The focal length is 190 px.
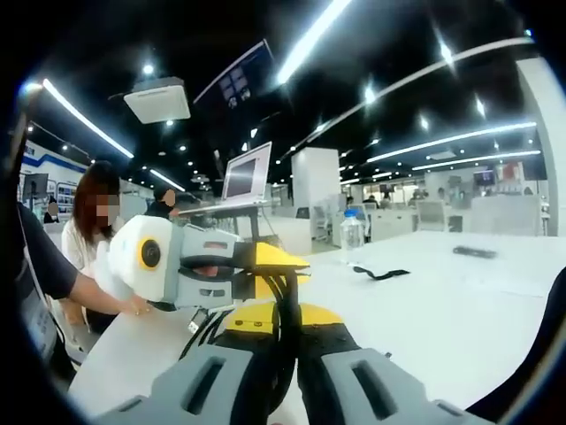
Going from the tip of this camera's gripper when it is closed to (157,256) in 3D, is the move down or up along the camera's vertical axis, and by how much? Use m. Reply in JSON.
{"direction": "up", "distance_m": 0.020}

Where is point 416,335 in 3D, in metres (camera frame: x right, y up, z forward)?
(0.144, -0.143, 0.149)

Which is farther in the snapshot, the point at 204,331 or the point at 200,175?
the point at 200,175

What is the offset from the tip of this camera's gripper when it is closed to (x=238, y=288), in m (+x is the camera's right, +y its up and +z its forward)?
(-0.065, -0.018, 0.039)

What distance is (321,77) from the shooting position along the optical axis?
233.3 centimetres

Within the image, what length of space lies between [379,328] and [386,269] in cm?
23.2

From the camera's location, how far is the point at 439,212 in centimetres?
172.7

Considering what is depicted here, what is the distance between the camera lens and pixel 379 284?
12.42 inches

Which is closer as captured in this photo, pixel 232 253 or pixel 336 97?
pixel 232 253

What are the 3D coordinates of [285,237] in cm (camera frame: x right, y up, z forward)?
(-9.1, -27.2, 206.4)

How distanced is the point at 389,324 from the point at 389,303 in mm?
59

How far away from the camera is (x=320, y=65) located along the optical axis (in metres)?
2.07

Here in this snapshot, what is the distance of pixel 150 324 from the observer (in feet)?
0.58

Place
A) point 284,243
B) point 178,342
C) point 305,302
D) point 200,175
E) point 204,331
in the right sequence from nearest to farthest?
1. point 178,342
2. point 204,331
3. point 305,302
4. point 284,243
5. point 200,175

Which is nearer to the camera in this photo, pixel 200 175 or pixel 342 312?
pixel 342 312

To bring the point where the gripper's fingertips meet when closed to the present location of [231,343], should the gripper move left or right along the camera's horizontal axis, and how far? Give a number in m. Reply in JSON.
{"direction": "left", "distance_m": 0.036}

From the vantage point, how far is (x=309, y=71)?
219.6 cm

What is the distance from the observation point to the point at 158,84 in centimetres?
145.8

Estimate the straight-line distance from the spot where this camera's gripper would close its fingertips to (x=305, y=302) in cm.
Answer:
18.2

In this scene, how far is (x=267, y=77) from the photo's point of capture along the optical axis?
1.941ft

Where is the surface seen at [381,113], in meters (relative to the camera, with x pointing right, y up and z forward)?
(1.886, 2.126, 3.283)

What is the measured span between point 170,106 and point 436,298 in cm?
311.2

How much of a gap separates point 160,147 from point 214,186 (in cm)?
205.6

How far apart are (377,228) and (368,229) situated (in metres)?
0.28

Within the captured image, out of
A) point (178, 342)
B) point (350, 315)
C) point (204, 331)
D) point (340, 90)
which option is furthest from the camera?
point (340, 90)

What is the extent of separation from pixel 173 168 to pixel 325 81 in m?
4.88

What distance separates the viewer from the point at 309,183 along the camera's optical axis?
4608 millimetres
